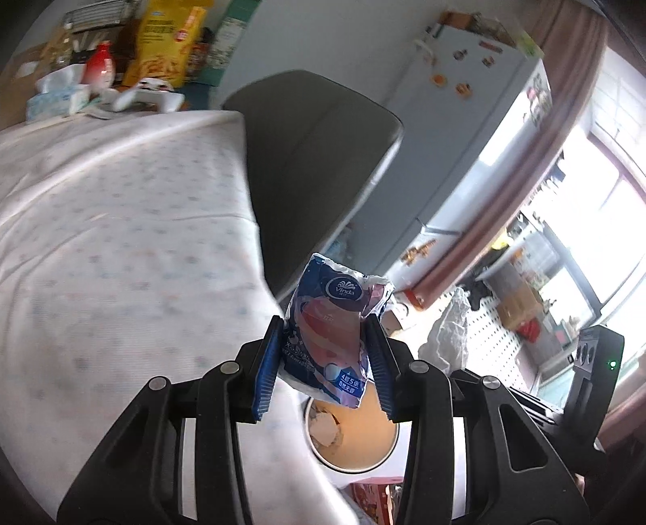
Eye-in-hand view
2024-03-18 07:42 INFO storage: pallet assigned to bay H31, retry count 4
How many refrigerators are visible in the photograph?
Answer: One refrigerator
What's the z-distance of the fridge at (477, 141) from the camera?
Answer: I'd say 26.3 in.
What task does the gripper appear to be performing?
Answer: It appears to be dropping an item of packaging into a waste bin.
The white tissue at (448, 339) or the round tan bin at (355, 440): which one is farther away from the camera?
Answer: Looks like the round tan bin.
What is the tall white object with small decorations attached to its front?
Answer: It is a refrigerator with magnets on its door.
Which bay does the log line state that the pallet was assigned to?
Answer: Bay H31
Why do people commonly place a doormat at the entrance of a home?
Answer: A doormat allows people to wipe dirt and moisture from their shoes before entering.
